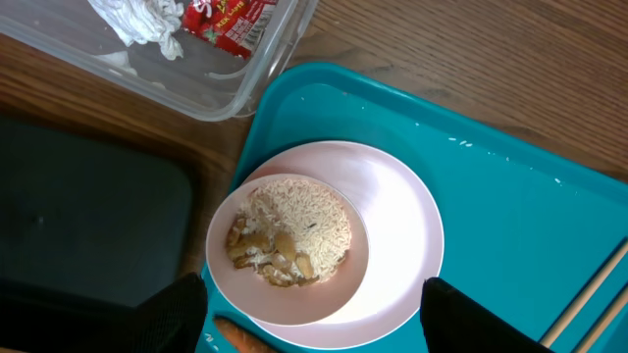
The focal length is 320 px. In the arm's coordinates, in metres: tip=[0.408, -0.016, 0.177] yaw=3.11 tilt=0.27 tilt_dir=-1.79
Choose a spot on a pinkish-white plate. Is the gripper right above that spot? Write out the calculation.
Pinkish-white plate: pixel (369, 176)
Where the gripper would land: (303, 181)
Gap right in the picture ≈ 0.055 m
Gap up in the picture ≈ 0.003 m
Picture right, in the arm's axes = (cos(yaw), sin(yaw)) = (cos(3.11), sin(3.11)) = (-1.000, 0.032)
Picture up, in the arm's axes = (-sin(yaw), cos(yaw)) = (-0.032, -1.000)
Move = gap right × picture right + gap up × picture up = 0.055 × (-1.000, 0.032) + 0.003 × (-0.032, -1.000) = (-0.055, -0.001) m
Target = tip + move = (0.408, -0.016) + (-0.055, -0.001) = (0.353, -0.017) m
Length of the move = √((-0.055)² + (-0.001)²) = 0.055 m
Lined up (within 0.02 m)? 0.055 ≥ 0.02, so no
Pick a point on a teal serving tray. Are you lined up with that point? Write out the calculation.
Teal serving tray: pixel (535, 211)
Where the gripper would land: (303, 181)
Gap right in the picture ≈ 0.210 m
Gap up in the picture ≈ -0.031 m
Picture right, in the arm's axes = (cos(yaw), sin(yaw)) = (cos(3.11), sin(3.11)) = (-1.000, 0.032)
Picture up, in the arm's axes = (-sin(yaw), cos(yaw)) = (-0.032, -1.000)
Move = gap right × picture right + gap up × picture up = 0.210 × (-1.000, 0.032) + (-0.031) × (-0.032, -1.000) = (-0.209, 0.038) m
Target = tip + move = (0.408, -0.016) + (-0.209, 0.038) = (0.199, 0.022) m
Length of the move = √((-0.209)² + 0.038²) = 0.212 m
Lined up (within 0.02 m)? 0.212 ≥ 0.02, so no
